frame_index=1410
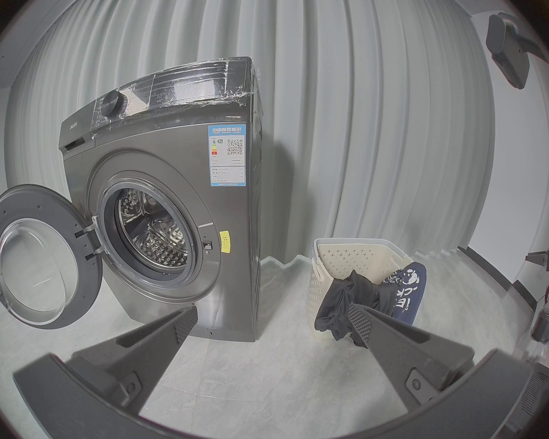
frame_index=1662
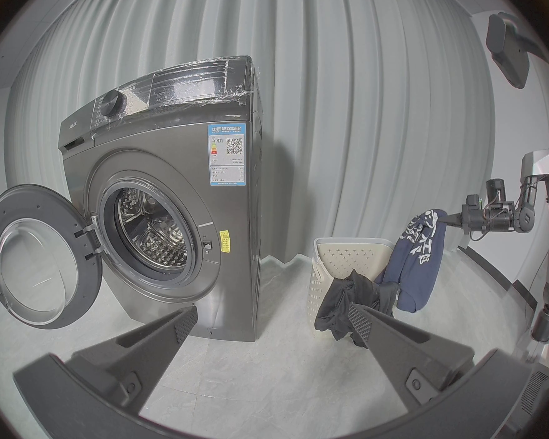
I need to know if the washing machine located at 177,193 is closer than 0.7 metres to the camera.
Yes

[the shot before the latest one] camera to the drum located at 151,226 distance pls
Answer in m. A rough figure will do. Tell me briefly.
Estimated at 0.64 metres.

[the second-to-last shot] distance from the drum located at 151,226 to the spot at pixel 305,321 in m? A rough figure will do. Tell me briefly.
Somewhere around 0.83 metres.

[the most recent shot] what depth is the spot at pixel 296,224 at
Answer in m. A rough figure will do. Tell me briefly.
Approximately 0.91 metres.

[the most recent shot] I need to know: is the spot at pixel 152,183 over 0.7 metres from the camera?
No

